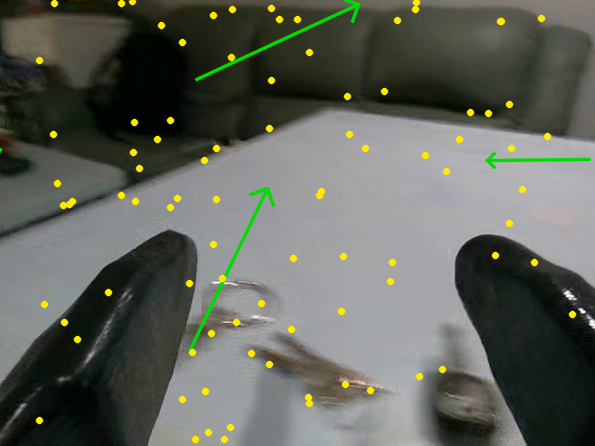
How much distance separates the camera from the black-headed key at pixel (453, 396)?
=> 198 mm
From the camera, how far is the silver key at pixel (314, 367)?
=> 213 mm
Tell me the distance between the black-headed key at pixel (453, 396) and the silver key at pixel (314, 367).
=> 68 mm
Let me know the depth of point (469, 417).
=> 187 mm
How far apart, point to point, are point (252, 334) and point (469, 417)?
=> 116 mm
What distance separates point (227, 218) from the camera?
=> 375 mm
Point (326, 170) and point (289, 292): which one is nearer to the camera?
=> point (289, 292)
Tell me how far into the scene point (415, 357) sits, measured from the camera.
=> 222 mm
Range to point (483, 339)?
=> 92 mm
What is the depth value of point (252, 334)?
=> 233 mm
